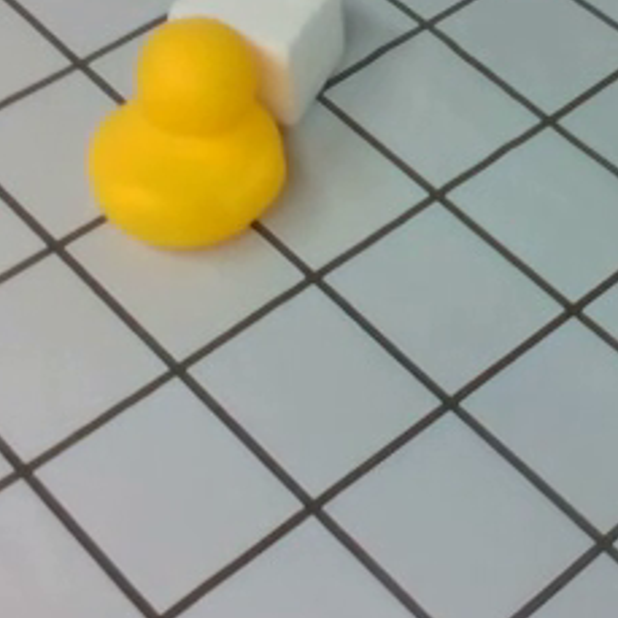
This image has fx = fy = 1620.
Say the yellow duck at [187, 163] is blown rightward. Does it drift toward the middle or the edge of the image? the middle
Should a person facing the camera turn left to look at the yellow duck? no
